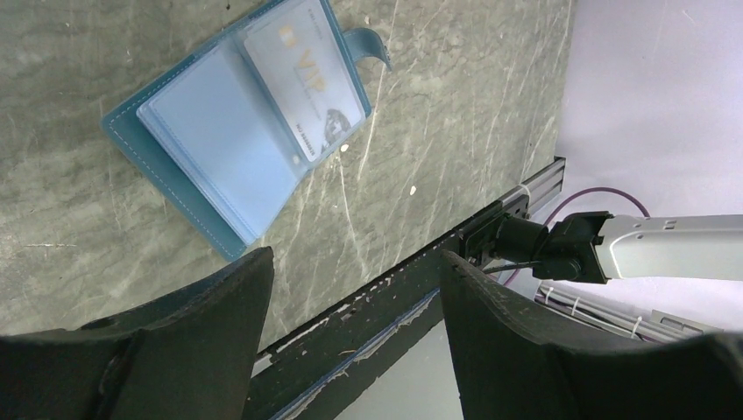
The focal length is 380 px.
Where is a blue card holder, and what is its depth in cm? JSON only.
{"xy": [208, 131], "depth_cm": 19.1}
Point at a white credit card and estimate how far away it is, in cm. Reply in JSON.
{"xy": [290, 44], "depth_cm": 22.2}
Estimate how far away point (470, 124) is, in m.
0.428
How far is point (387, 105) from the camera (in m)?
0.317
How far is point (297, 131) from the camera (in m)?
0.242
